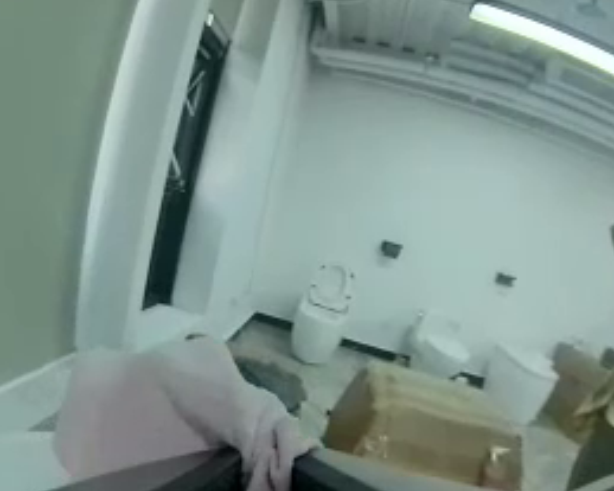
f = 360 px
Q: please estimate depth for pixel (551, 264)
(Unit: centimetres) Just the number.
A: 306.2
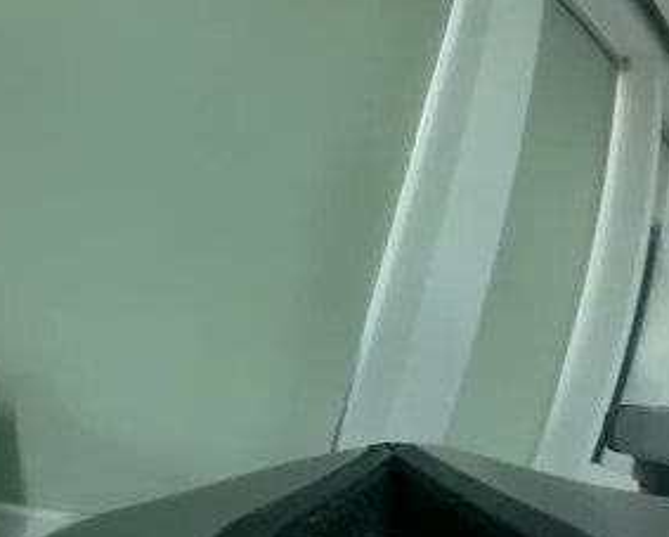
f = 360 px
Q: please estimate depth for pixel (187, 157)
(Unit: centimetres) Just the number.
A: 74.3
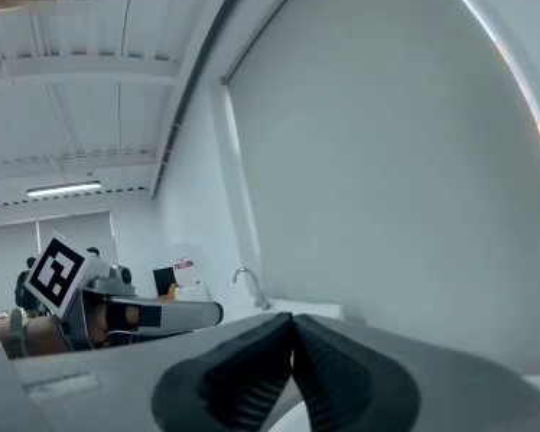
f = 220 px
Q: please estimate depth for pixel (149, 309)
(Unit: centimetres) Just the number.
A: 18.4
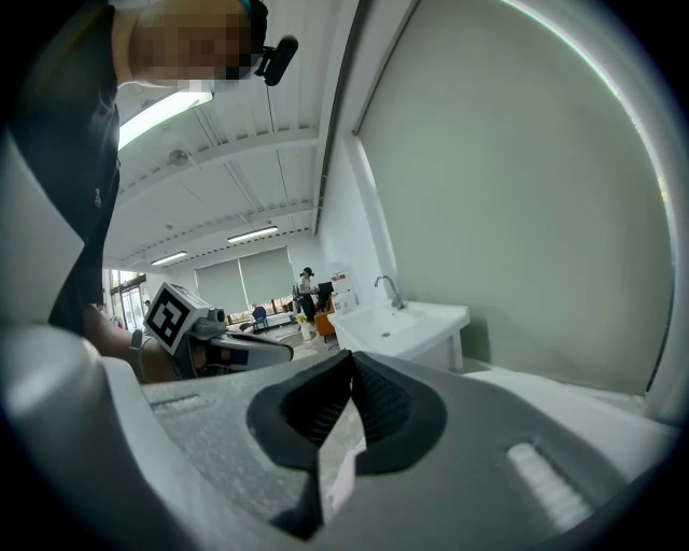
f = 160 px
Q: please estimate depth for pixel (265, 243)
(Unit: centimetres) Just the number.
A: 476.5
